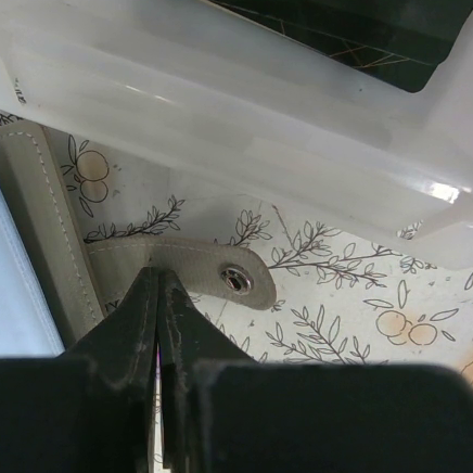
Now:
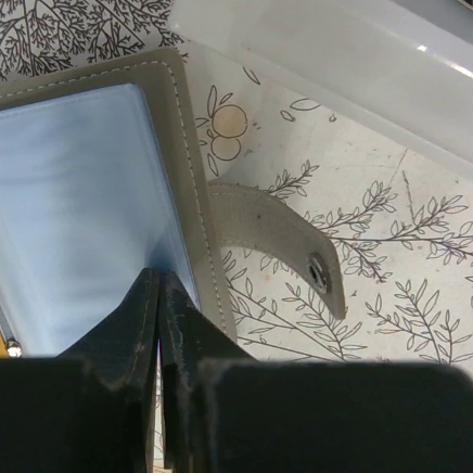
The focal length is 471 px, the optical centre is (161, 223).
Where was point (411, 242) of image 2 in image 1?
[296, 268]
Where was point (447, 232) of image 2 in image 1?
[331, 256]
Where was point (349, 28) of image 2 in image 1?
[86, 82]
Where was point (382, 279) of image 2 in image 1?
[276, 307]
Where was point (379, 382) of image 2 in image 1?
on the gripper
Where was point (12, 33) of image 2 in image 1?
out of view
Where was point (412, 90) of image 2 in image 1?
[172, 129]
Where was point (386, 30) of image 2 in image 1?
[115, 80]
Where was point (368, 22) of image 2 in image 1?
[96, 75]
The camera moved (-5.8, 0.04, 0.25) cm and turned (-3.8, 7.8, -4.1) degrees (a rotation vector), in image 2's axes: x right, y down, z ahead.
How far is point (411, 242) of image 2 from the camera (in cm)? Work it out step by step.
In image 1: (296, 268)
Lens distortion: small
Without the rotation = (296, 268) rotated by (3.8, -7.8, 4.1) degrees = (226, 243)
Disparity in x = 226 - 411 = -185 px
Pixels from centre = 226 - 161 = 65 px
Depth = (focal length * move right - pixels from centre * move ahead) / disparity = (471 * (-5.8) - 65 * 0.25) / (-185) = (-2731.8 - 16.25) / (-185) = -2748.05 / (-185) = 14.9 cm
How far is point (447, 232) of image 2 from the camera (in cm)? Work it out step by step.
In image 1: (331, 256)
Lens distortion: small
Without the rotation = (331, 256) rotated by (3.8, -7.8, 4.1) degrees = (260, 233)
Disparity in x = 260 - 447 = -187 px
Pixels from centre = 260 - 161 = 99 px
Depth = (focal length * move right - pixels from centre * move ahead) / disparity = (471 * (-5.8) - 99 * 0.25) / (-187) = (-2731.8 - 24.75) / (-187) = -2756.55 / (-187) = 14.7 cm
